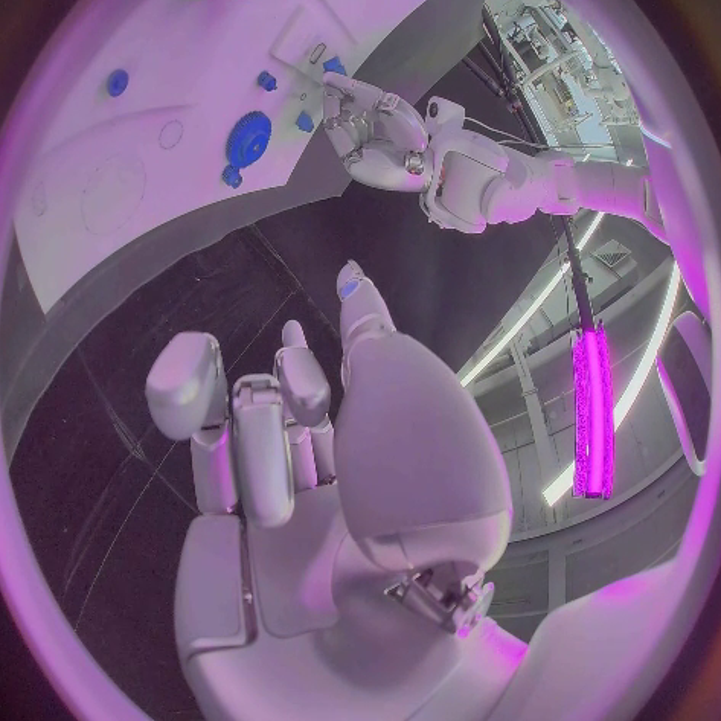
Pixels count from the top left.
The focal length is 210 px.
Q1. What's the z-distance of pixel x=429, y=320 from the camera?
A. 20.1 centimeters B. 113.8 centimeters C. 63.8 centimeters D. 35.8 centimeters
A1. B

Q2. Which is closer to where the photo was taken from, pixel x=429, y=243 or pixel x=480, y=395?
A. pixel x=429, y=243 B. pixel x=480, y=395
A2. A

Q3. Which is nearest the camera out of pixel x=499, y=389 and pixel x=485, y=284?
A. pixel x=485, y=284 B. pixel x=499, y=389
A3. A

